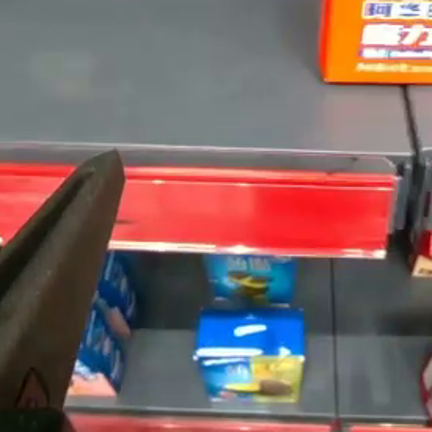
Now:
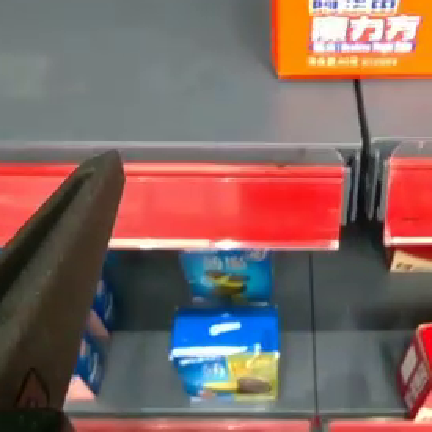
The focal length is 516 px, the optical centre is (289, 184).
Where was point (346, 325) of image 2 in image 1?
[369, 330]
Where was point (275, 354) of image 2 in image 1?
[300, 357]
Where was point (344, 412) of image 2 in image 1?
[365, 417]
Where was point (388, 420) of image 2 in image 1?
[409, 426]
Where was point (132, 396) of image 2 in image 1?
[153, 394]
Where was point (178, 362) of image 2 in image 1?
[202, 362]
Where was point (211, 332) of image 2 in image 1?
[236, 333]
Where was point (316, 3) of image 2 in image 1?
[369, 10]
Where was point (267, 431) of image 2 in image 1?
out of view
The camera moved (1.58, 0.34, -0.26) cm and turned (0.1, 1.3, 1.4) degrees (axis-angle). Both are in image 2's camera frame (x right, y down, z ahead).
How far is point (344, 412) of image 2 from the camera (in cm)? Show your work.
Same point in image 1: (365, 417)
Lens distortion: small
Corrected for the turn = (365, 417) rotated by (-0.1, -1.3, -1.4) degrees = (359, 416)
Parallax in x = 359 − 344 = 15 px
Pixels from centre = 359 − 289 = 70 px
Depth = (focal length × move right − pixels from centre × move ahead) ÷ parallax = (516 × 1.58 − 70 × (-0.26)) ÷ 15 = (815.28 − (-18.2)) ÷ 15 = 833.48 ÷ 15 = 55.6 cm
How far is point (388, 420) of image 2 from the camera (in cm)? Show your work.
Same point in image 1: (409, 426)
Lens distortion: small
Corrected for the turn = (409, 426) rotated by (-0.1, -1.3, -1.4) degrees = (403, 423)
Parallax in x = 403 − 388 = 15 px
Pixels from centre = 403 − 289 = 114 px
Depth = (focal length × move right − pixels from centre × move ahead) ÷ parallax = (516 × 1.58 − 114 × (-0.26)) ÷ 15 = (815.28 − (-29.64)) ÷ 15 = 844.92 ÷ 15 = 56.3 cm
